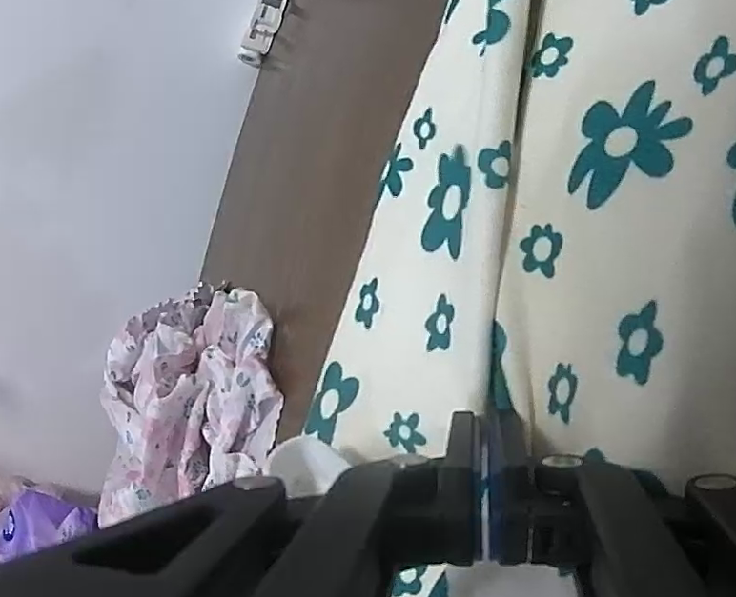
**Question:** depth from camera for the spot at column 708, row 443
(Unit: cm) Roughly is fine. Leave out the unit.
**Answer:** 11

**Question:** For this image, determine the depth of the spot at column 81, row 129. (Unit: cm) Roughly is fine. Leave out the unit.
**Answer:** 68

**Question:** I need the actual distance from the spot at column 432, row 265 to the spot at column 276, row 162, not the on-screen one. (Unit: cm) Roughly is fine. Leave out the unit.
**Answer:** 36

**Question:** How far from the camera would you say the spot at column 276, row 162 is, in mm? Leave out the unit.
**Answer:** 517

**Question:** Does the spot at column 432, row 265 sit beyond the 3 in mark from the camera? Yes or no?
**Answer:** yes

